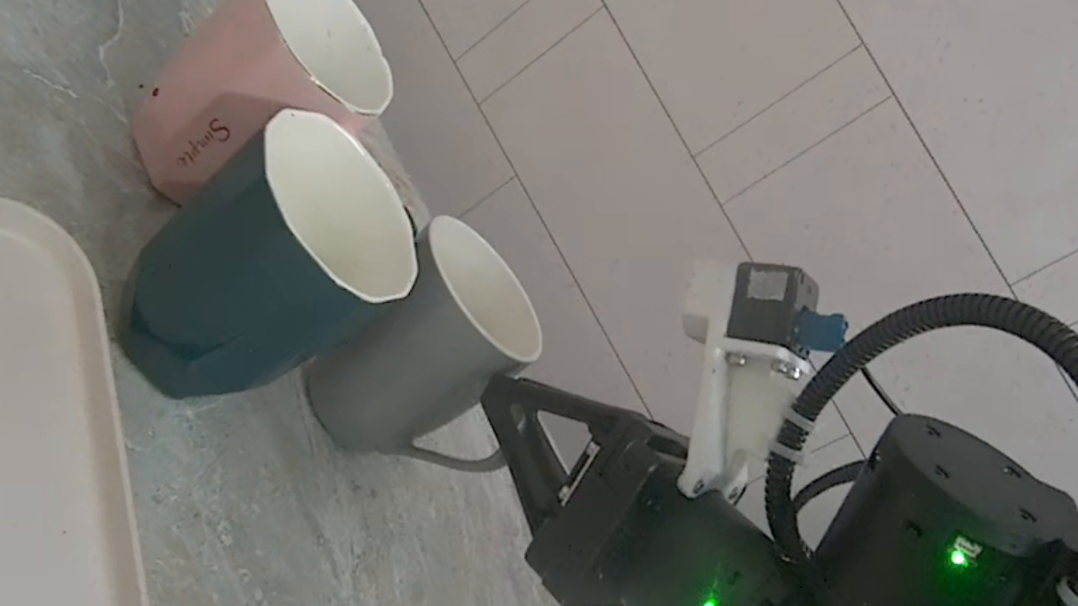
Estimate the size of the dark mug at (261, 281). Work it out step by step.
Actual size ≈ 12.5 cm
Endpoints: (155, 385), (378, 168)
Apparent size = √((378 - 155)² + (385 - 168)²) = 311 px
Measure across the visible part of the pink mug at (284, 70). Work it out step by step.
Actual size ≈ 12.8 cm
Endpoints: (153, 184), (357, 8)
Apparent size = √((357 - 153)² + (184 - 8)²) = 269 px
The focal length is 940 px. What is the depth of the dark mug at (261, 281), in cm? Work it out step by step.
Depth = focal length · actual size / apparent size = 940 · 12.5 / 311 = 37.8 cm
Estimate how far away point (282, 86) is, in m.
0.408
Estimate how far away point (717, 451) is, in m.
0.367
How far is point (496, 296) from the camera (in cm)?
47.8
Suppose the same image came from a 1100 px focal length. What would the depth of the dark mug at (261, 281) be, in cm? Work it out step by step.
Depth = focal length · actual size / apparent size = 1100 · 12.5 / 311 = 44.2 cm
